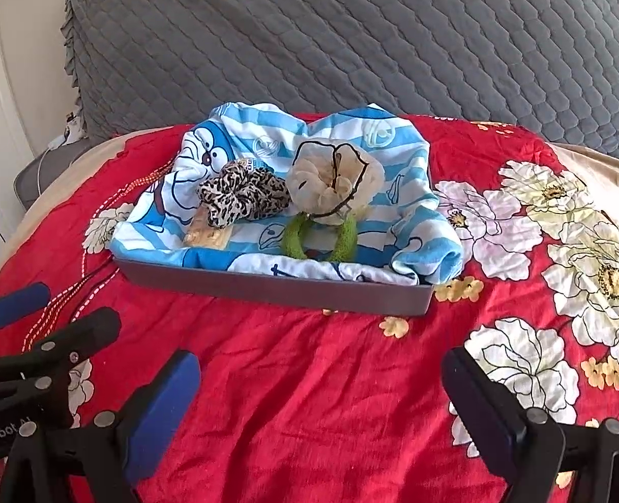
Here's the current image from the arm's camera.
Input: Identify whichever of the blue-and-white cartoon cloth near (244,132) and the grey tray near (275,291) lies farther from the camera.
Output: The blue-and-white cartoon cloth is deeper.
Input: From where the camera is, is the leopard-print scrunchie near (242,196) the more distant one compared to pixel (153,344)? Write 1 for yes and 0 for no.
Output: 1
Input: Give the depth of pixel (134,98) relative to the camera. In millimeters, please.
Output: I'd say 610 mm.
Input: Depth order question: does the orange packet near (209,236) come after pixel (161,30) going away from the camera? Write 1 for yes and 0 for no.
Output: 0
Input: How long would a straight line from the cream scrunchie near (333,183) to the leopard-print scrunchie near (242,196) be (millimeters)?
Output: Approximately 90 mm.
Input: Which has the lower depth value, the cream scrunchie near (333,183) or the large grey quilted headboard cover near (377,20)?
Output: the cream scrunchie
Input: Pick the farther one: pixel (98,201) or pixel (466,362).
Output: Pixel (98,201) is more distant.
